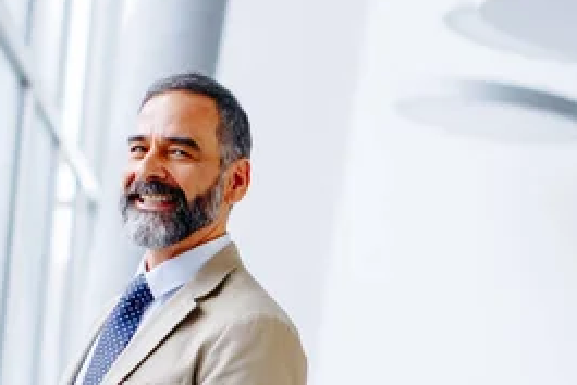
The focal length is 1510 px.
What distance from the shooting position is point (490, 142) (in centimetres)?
893

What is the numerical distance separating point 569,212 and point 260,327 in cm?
695

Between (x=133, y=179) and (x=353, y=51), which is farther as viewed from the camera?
(x=353, y=51)

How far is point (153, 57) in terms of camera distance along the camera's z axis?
225 inches

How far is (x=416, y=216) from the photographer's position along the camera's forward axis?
8909mm

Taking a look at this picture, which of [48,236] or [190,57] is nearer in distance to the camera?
[190,57]

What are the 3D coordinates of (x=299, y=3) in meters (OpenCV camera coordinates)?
(0.07, -1.19, 9.61)

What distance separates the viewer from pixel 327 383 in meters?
8.96

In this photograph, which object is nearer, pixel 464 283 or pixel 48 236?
pixel 48 236

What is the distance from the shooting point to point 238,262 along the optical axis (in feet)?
7.28

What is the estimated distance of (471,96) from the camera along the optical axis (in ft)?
22.9

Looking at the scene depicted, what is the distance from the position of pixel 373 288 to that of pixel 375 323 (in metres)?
0.21

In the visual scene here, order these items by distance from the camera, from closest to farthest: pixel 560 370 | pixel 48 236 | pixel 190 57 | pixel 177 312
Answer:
pixel 177 312
pixel 190 57
pixel 48 236
pixel 560 370

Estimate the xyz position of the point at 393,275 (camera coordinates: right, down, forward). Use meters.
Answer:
(0.62, 0.49, 8.92)

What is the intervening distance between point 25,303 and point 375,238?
299cm

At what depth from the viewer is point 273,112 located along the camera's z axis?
375 inches

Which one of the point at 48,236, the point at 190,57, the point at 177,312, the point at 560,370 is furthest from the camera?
the point at 560,370

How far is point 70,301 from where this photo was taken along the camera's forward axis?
812 cm

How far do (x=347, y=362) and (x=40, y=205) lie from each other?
3.02 meters

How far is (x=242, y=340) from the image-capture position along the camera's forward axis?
2022 mm

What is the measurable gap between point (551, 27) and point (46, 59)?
78.3 inches

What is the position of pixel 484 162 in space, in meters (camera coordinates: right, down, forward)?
(1.16, -0.18, 8.90)

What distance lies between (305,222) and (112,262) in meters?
3.81
